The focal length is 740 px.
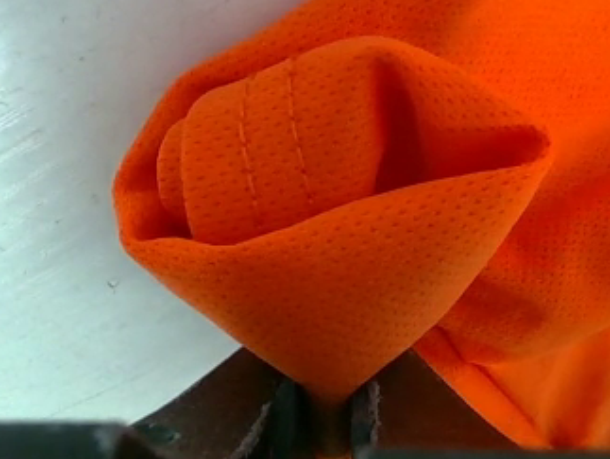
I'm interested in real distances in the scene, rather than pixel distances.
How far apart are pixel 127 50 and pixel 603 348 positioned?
0.146m

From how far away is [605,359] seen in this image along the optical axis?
195 millimetres

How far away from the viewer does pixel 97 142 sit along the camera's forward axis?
0.116 meters

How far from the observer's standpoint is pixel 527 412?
0.198 metres

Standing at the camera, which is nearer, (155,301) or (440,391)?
(440,391)

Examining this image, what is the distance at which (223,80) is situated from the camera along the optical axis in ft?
0.356

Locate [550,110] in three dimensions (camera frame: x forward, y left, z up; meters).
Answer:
(0.128, -0.044, 0.021)

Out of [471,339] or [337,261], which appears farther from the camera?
[471,339]

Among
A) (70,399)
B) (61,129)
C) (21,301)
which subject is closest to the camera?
(61,129)

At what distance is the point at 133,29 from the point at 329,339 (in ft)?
0.167

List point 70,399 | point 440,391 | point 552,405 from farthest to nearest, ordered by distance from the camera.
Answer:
point 552,405, point 70,399, point 440,391

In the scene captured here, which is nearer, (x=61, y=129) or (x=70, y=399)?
(x=61, y=129)

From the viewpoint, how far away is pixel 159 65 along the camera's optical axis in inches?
4.32

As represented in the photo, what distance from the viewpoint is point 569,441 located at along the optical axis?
219 mm

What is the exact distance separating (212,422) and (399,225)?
0.104 feet

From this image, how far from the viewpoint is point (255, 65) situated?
0.108 meters

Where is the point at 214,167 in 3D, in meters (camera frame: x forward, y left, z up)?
(0.098, 0.012, 0.008)

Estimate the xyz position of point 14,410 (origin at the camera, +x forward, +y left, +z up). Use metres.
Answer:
(0.155, 0.058, -0.036)

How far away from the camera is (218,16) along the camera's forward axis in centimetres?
10.7

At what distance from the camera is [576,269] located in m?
0.146

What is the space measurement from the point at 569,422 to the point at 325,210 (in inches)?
5.87

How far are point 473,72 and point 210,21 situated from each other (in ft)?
0.137

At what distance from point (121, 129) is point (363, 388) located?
55 mm
